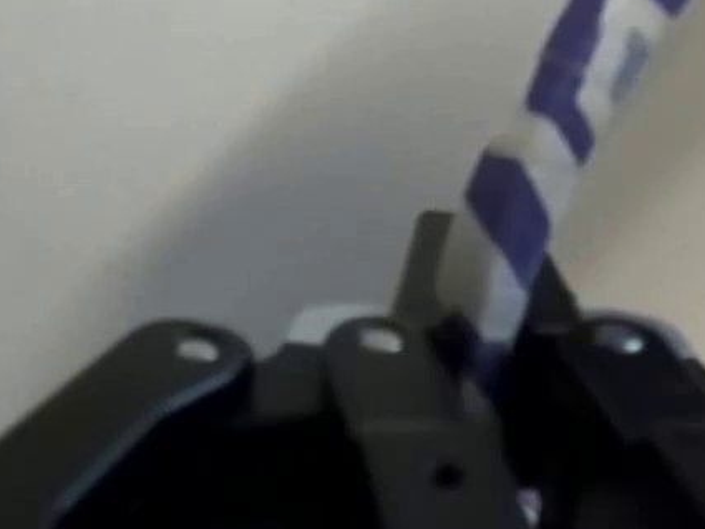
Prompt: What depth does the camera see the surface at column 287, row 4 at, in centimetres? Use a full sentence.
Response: Relative to the camera, the surface at column 287, row 4 sits at a depth of 24.4 cm.

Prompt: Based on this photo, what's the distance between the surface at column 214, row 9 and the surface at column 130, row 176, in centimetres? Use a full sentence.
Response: The 3D distance between the surface at column 214, row 9 and the surface at column 130, row 176 comes to 3.7 cm.

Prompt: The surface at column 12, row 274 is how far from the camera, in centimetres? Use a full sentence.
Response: Looking through the camera, the surface at column 12, row 274 is about 22.9 cm away.

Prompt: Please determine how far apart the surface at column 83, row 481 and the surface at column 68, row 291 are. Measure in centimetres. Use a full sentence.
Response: The real-world distance between the surface at column 83, row 481 and the surface at column 68, row 291 is approximately 14.1 cm.

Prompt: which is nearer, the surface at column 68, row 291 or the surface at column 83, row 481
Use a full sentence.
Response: From the camera's viewpoint, the closer of the surface at column 68, row 291 and the surface at column 83, row 481 is the surface at column 83, row 481.

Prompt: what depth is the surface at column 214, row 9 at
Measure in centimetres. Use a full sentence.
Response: The surface at column 214, row 9 is at a depth of 23.3 cm.

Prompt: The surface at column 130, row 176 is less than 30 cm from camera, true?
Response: Yes

